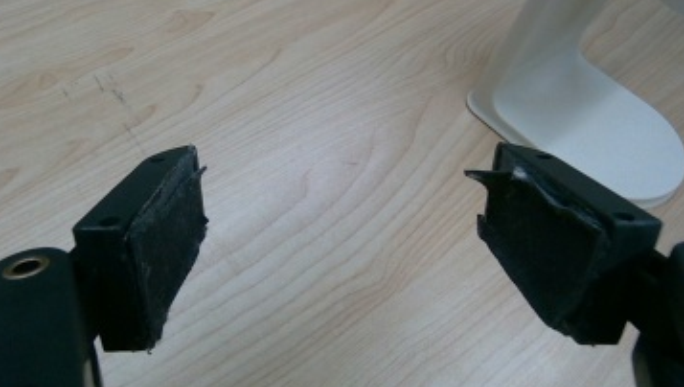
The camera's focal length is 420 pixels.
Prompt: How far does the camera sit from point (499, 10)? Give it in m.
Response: Approx. 0.354 meters.

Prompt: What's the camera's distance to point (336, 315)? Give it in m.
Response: Approx. 0.205 meters.

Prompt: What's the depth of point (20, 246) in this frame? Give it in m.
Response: Approx. 0.198 meters.

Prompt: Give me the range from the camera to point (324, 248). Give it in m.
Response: Approx. 0.223 meters.

